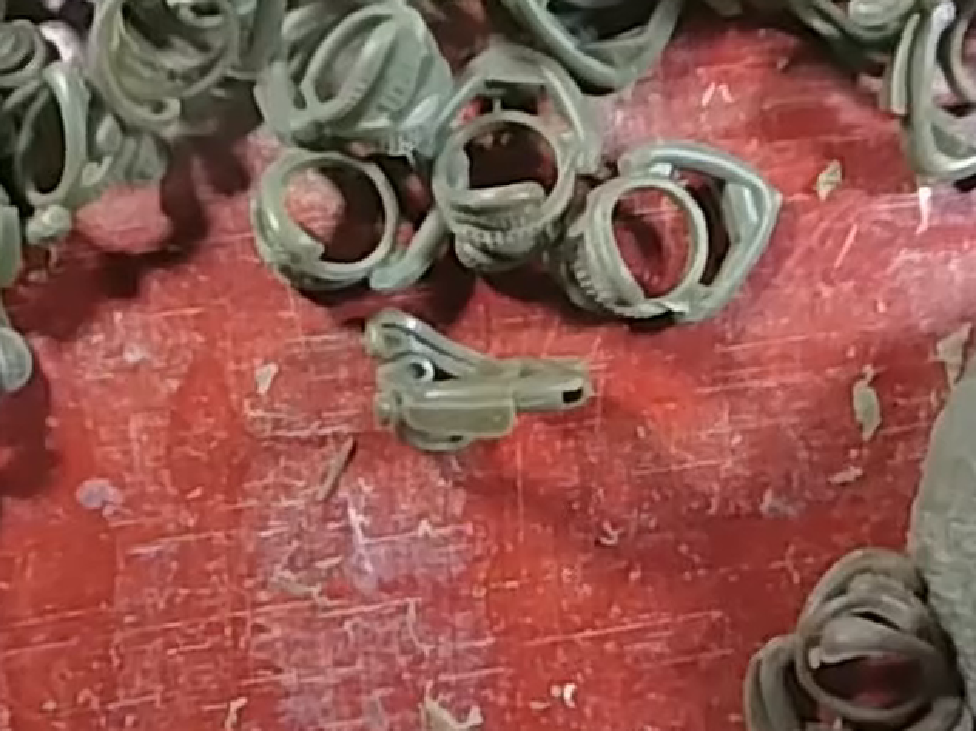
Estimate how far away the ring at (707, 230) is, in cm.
19.2
